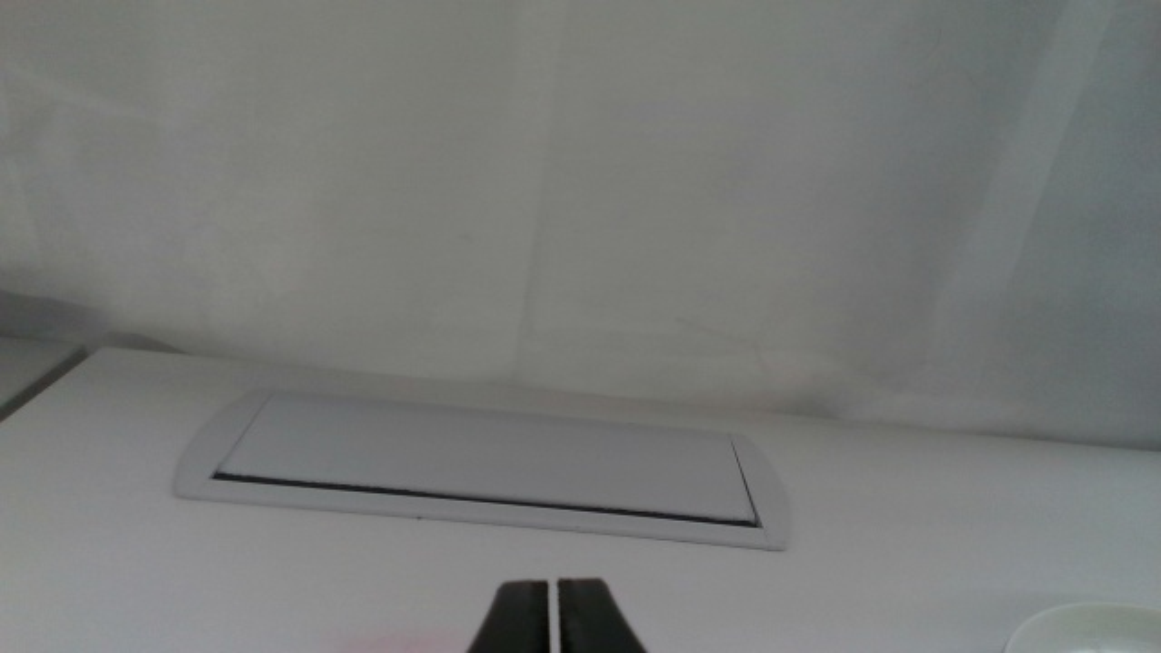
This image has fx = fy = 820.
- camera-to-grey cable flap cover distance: 48 cm
